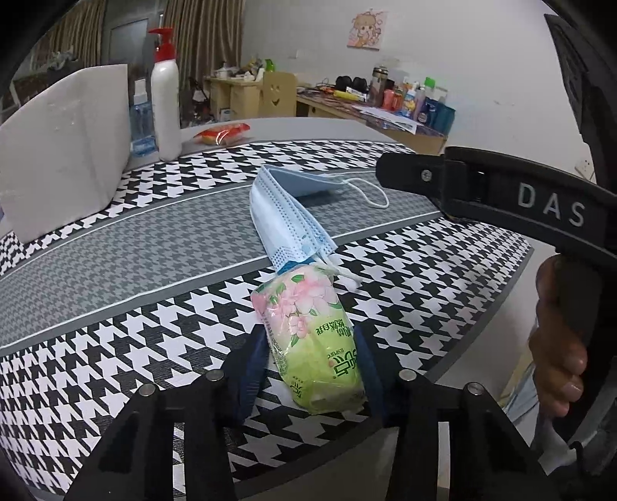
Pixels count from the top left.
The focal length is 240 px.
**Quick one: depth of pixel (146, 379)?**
~9.6 centimeters.

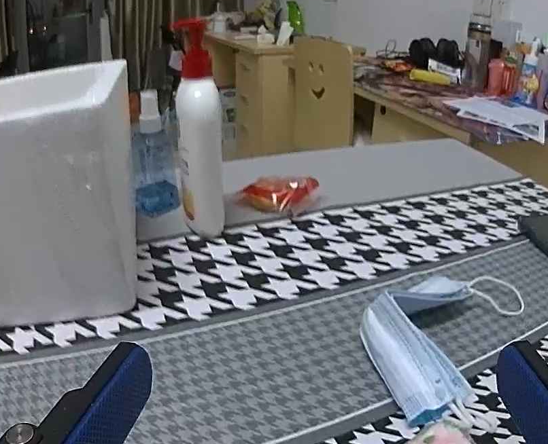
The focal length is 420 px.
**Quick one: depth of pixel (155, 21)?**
~325.9 centimeters.

